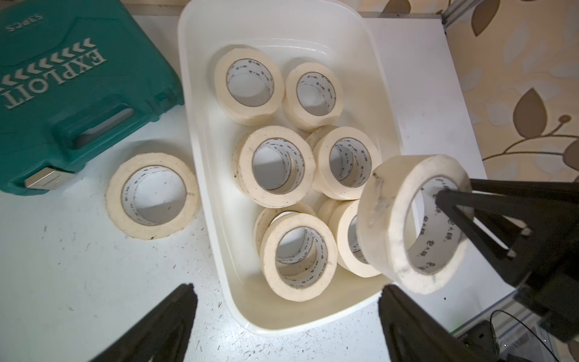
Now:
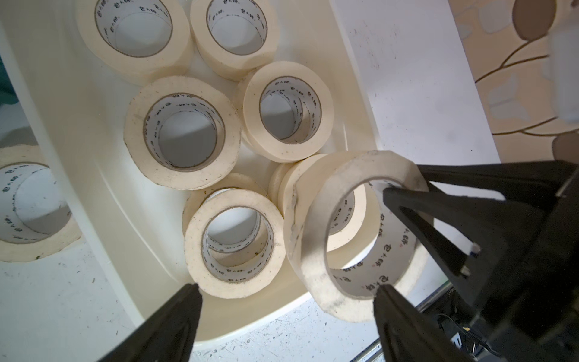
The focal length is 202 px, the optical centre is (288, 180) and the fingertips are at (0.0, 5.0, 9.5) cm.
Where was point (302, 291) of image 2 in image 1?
[340, 308]
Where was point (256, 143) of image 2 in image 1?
[323, 182]
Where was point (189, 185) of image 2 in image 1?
[275, 204]
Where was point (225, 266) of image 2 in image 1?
[282, 274]
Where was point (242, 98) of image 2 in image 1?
[319, 148]
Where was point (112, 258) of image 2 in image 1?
[220, 248]
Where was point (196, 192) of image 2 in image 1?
[272, 210]
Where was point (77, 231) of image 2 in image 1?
[183, 223]
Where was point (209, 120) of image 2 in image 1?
[283, 159]
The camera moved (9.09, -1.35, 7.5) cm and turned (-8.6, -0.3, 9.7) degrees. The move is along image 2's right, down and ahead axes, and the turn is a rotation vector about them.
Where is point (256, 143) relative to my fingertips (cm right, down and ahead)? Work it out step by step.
Match in image 1: (323, 182)
Lens distortion: small
With the camera's turn undone = (323, 182) rotated by (8.6, 0.3, -9.7) degrees = (322, 145)
Parallax in x = 322 - 256 = 66 px
Pixels from centre = 322 - 288 = 34 px
Depth = (focal length · move right - pixels from centre · move ahead) / parallax = (202 · 9.09 - 34 · 7.5) / 66 = (1836.18 - 255) / 66 = 1581.18 / 66 = 24.0 cm
Right of the camera ≈ -3.7 cm
Down from the camera ≈ -4.1 cm
From the fingertips = (right, down, depth) - fingertips = (-3.7, -4.1, 24.0) - (0.0, 5.0, 9.5) = (-3.7, -9.1, 14.5) cm
Between the fingers? no
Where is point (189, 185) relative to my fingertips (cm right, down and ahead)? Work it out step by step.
Match in image 1: (275, 204)
Lens distortion: small
With the camera's turn undone = (275, 204) rotated by (8.6, 0.3, -9.7) degrees = (278, 175)
Parallax in x = 278 - 189 = 89 px
Pixels from centre = 278 - 288 = -10 px
Depth = (focal length · move right - pixels from centre · move ahead) / parallax = (202 · 9.09 - (-10) · 7.5) / 89 = (1836.18 - (-75)) / 89 = 1911.18 / 89 = 21.5 cm
Right of the camera = (x - centre x) · depth / focal length = (189 - 288) · 21.5 / 202 = -10.5 cm
Down from the camera = (y - centre y) · depth / focal length = (185 - 180) · 21.5 / 202 = 0.5 cm
From the fingertips = (right, down, depth) - fingertips = (-10.5, 0.5, 21.5) - (0.0, 5.0, 9.5) = (-10.5, -4.5, 12.0) cm
Between the fingers? no
